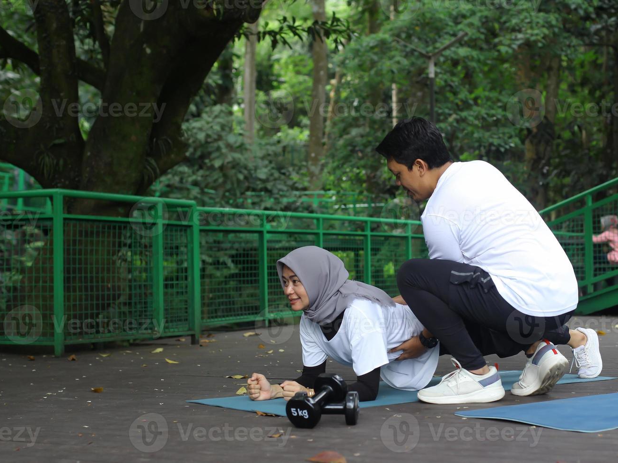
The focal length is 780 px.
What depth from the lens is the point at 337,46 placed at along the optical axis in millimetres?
11525

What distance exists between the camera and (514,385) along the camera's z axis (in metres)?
4.77

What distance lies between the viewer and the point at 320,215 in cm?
1144

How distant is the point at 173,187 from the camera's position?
42.7ft

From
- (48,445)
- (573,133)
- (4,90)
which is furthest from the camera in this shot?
(573,133)

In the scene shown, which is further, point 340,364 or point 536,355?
point 340,364

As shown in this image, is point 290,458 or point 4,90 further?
point 4,90

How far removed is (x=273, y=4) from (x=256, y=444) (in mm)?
27426

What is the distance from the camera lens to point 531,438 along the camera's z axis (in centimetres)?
350

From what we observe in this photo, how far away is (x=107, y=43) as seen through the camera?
9.91 m

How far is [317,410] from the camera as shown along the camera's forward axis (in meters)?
3.84

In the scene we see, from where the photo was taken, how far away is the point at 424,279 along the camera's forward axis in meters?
4.45

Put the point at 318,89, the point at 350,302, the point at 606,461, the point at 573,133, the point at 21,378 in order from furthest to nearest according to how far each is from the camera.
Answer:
the point at 318,89 → the point at 573,133 → the point at 21,378 → the point at 350,302 → the point at 606,461

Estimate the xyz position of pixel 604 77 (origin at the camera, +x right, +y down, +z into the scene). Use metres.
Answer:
(8.25, -4.30, 21.87)

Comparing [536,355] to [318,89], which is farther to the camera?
[318,89]

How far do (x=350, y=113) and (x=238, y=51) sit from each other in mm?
24713

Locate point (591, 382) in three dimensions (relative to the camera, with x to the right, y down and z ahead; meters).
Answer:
(1.87, 1.00, 5.19)

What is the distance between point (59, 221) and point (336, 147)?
1226 centimetres

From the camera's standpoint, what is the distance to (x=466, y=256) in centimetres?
454

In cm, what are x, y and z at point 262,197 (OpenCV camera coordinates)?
(-82, -60, 1375)

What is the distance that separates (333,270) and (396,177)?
71 centimetres

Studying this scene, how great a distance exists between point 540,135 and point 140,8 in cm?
1458

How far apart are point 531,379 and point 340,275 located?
4.19ft
